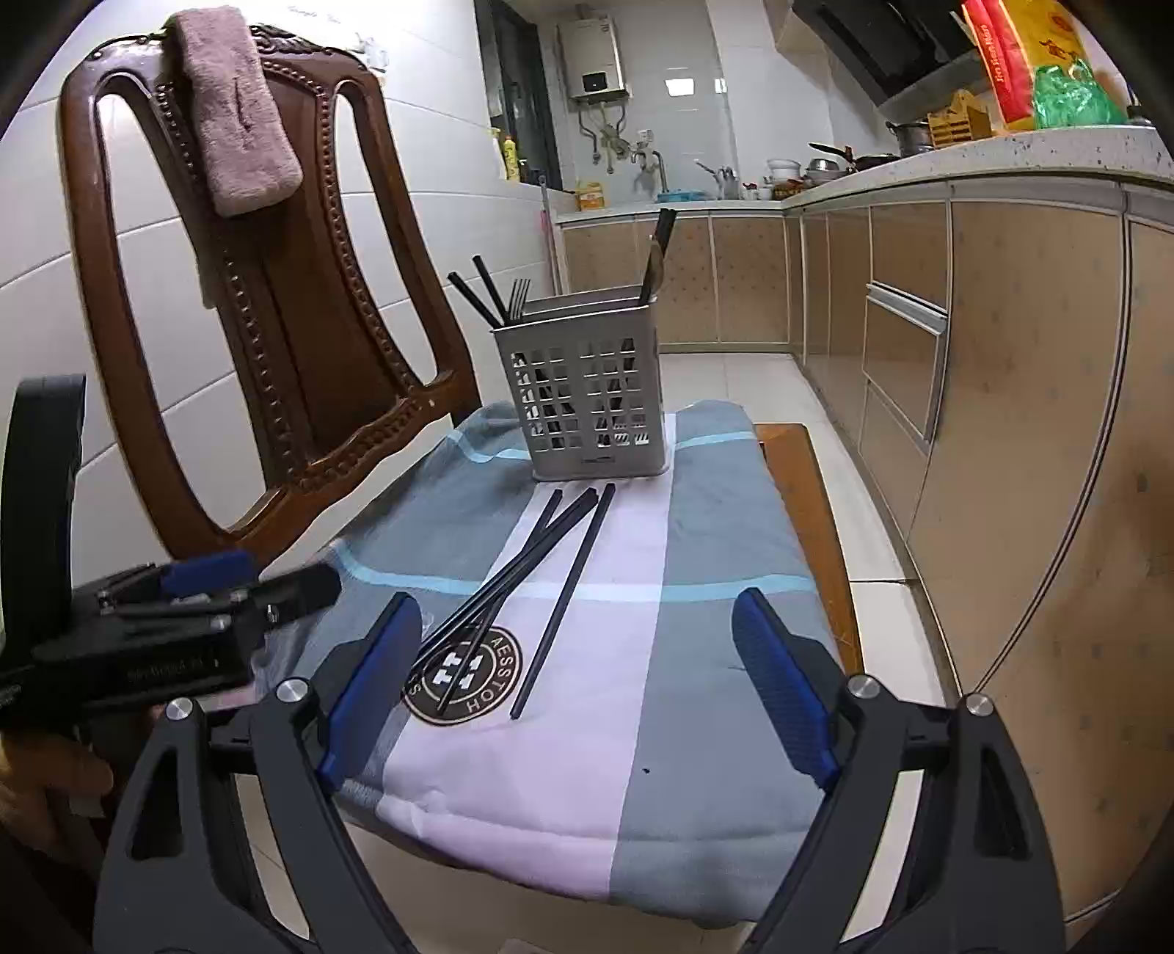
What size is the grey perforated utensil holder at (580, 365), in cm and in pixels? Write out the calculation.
True size ≈ 18.5 cm
Opposite edges: (573, 294), (586, 478)
Size in pixels = √((586 − 573)² + (478 − 294)²) = 184 px
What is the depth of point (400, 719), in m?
0.22
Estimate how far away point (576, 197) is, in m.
2.40
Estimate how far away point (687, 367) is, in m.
2.11
